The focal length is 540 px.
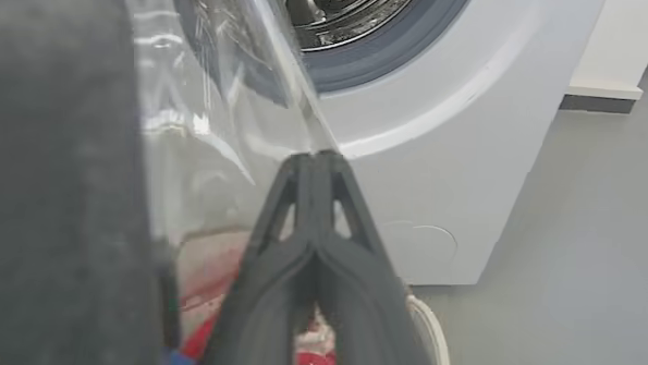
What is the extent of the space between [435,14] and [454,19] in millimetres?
22

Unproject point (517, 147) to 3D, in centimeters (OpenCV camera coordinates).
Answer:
(22.3, -4.0, 61.3)

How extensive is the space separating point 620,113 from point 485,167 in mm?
930

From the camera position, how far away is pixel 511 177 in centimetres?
64.0

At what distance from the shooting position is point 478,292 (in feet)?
2.626

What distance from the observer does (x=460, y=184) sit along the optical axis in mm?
639

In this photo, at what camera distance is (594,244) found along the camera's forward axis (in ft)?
3.009

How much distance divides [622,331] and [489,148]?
1.264 ft

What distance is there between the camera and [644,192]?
1.067 m

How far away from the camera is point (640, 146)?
1.222 m

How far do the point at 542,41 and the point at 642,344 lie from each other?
0.494 meters

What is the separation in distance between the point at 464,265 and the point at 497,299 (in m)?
0.104

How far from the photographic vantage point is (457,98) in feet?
1.872

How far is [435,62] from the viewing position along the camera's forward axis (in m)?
0.551

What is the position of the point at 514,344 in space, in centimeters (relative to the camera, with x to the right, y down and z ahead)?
(25.5, 21.7, 73.2)

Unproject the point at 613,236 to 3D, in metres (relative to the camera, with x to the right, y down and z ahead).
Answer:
(0.512, 0.097, 0.945)

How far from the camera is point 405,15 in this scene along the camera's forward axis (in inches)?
20.93
